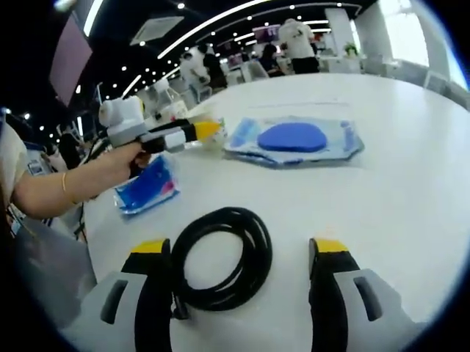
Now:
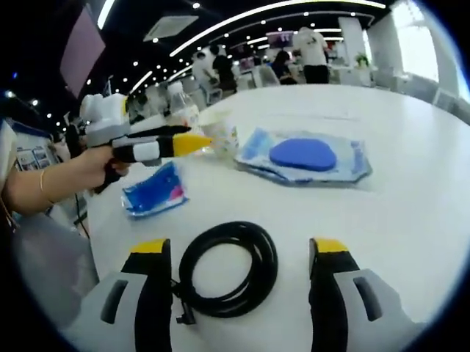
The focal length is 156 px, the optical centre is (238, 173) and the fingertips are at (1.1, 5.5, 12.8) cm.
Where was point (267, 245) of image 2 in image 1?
[259, 231]
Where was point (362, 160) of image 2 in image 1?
[353, 138]
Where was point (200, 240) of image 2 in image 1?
[192, 229]
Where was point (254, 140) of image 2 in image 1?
[242, 129]
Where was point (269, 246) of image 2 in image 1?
[261, 231]
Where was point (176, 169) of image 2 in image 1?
[166, 164]
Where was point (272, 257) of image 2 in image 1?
[265, 243]
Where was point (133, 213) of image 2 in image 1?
[126, 212]
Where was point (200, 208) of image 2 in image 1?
[191, 199]
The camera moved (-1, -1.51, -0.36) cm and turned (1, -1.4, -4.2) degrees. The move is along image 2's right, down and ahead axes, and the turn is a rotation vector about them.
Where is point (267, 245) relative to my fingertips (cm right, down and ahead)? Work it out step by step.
Same point in image 1: (259, 231)
Lens distortion: too large to triangulate
Depth by eye: about 13.7 cm
Right of the camera: about 2.8 cm
Down from the camera: about 7.0 cm
From the fingertips = (right, down, depth) - fingertips = (2.8, 7.0, 13.7) - (1.1, 5.5, 12.8) = (1.7, 1.5, 0.9) cm
Between the fingers? maybe
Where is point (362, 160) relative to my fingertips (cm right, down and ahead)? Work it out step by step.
Same point in image 1: (353, 138)
Lens distortion: too large to triangulate
Depth by eye: about 16.4 cm
Right of the camera: about 17.0 cm
Down from the camera: about -1.7 cm
From the fingertips = (right, down, depth) - fingertips = (17.0, -1.7, 16.4) - (1.1, 5.5, 12.8) = (15.9, -7.2, 3.6) cm
Between the fingers? no
